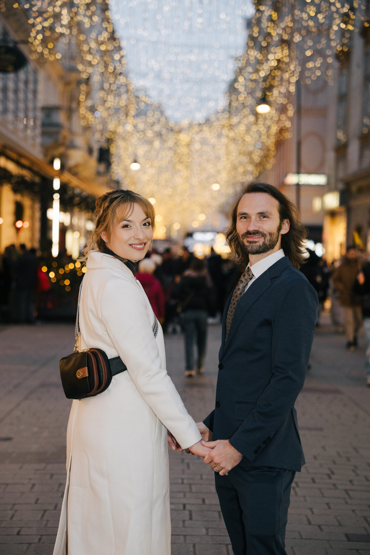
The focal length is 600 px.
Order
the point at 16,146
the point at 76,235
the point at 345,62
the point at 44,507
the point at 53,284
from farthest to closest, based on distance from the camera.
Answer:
the point at 76,235 → the point at 345,62 → the point at 16,146 → the point at 53,284 → the point at 44,507

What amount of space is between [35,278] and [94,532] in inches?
535

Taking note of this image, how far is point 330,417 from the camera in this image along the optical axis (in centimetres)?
711

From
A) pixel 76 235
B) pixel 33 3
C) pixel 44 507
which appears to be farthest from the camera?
pixel 76 235

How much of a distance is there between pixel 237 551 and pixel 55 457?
3.07 meters

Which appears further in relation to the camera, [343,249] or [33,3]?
[343,249]

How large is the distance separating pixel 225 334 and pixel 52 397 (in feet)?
17.2

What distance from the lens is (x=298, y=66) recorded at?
79.7 feet

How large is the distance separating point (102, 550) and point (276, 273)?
4.49 ft

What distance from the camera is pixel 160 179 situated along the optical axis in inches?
1817

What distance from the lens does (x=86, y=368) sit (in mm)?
2416

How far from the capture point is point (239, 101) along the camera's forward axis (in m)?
36.4

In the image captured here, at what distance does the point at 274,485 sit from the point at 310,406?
5.34m

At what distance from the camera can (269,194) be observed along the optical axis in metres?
2.77

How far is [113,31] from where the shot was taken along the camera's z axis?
2569 cm

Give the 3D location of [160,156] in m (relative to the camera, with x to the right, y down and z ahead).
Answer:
(-1.79, -8.76, 43.06)

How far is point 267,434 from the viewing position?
2430 millimetres

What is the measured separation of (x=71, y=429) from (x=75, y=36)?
1311 inches

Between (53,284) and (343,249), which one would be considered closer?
(53,284)

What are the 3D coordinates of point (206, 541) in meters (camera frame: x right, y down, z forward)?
(0.14, 1.75, 3.96)

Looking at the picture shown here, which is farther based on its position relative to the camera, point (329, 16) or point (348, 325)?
point (329, 16)

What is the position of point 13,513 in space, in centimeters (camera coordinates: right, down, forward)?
(-123, 169, 427)

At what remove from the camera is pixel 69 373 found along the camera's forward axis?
2471 millimetres
